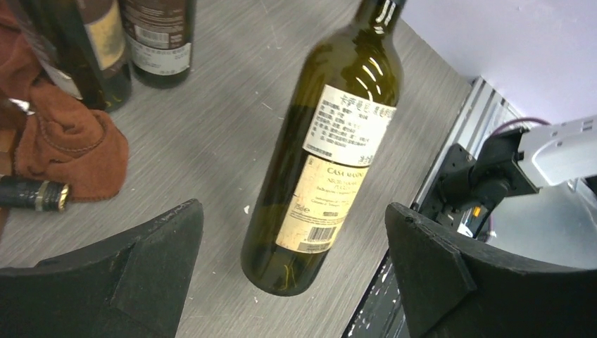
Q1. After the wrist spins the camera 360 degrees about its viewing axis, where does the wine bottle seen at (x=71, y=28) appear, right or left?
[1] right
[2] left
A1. [2] left

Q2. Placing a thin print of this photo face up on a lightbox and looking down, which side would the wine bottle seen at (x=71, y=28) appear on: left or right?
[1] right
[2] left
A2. [2] left

